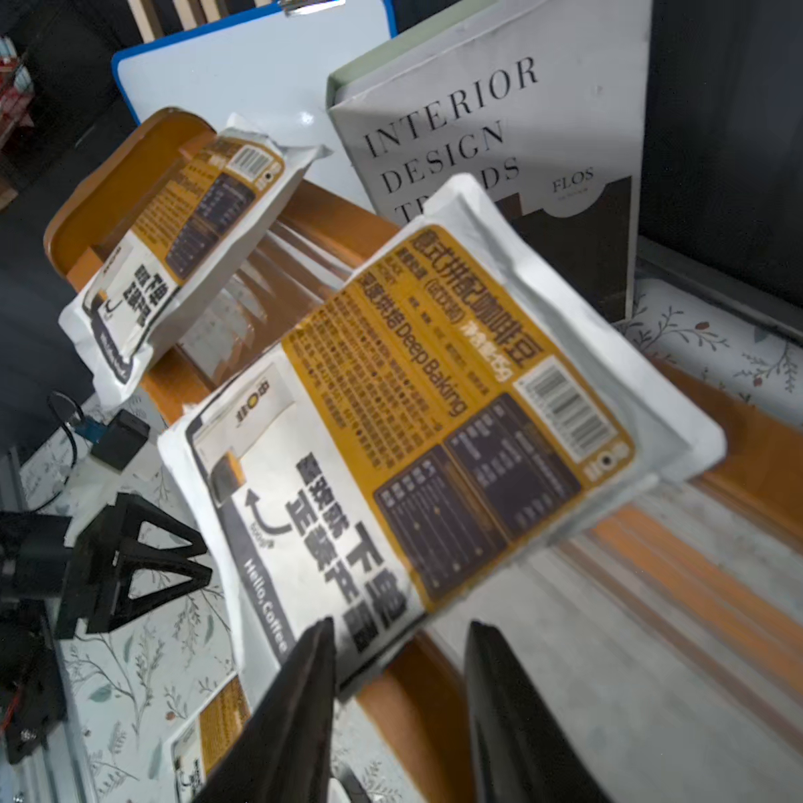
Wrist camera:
Input: Is the barcode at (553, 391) within 10 cm of the gripper's fingertips in a straight line? Yes or no?
Output: Yes
Input: To back off from the book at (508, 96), should the gripper slide right or left?
Output: Left
Input: Determine whether a 10 cm forward translation of the gripper leaves the fingertips short of the point level with the book. Yes or no?
Output: Yes
Input: With the barcode as the fixed target, is the book moved down or up in the image?
Output: Down
